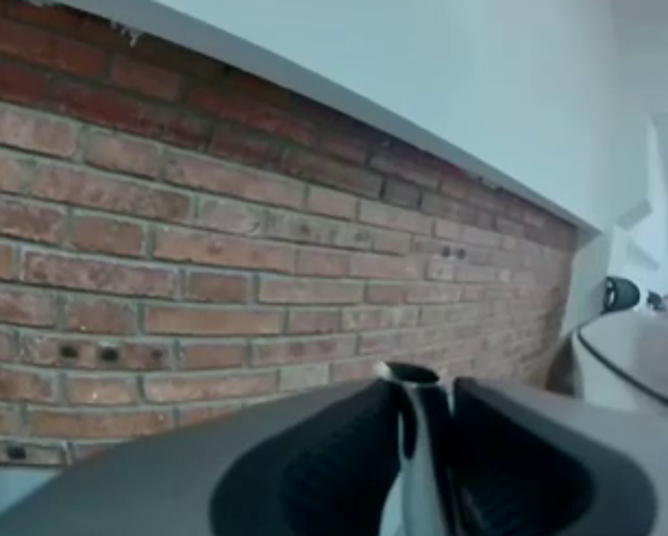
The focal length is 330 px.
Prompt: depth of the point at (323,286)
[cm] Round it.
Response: About 63 centimetres.

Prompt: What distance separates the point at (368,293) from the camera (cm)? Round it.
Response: About 69 centimetres.

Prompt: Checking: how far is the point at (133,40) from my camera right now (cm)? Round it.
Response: About 38 centimetres.

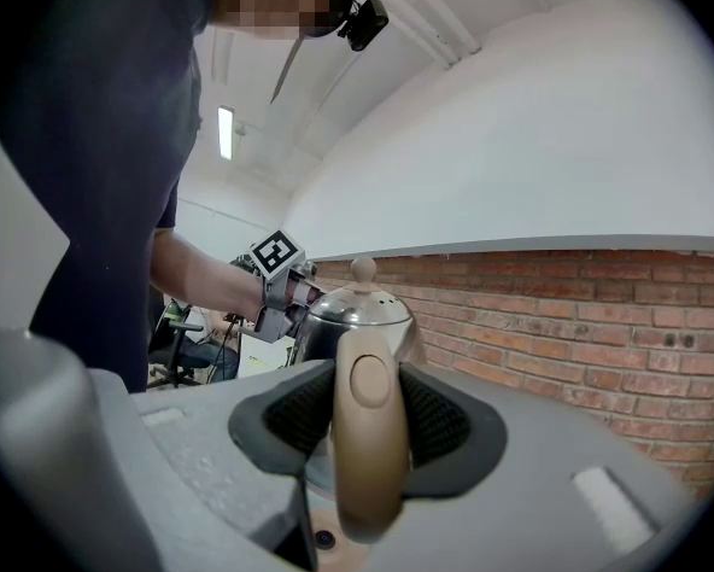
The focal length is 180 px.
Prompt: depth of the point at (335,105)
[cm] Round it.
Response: About 135 centimetres.

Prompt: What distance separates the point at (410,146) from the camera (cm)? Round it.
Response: About 81 centimetres.

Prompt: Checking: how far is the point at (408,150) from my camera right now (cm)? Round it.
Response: About 81 centimetres.

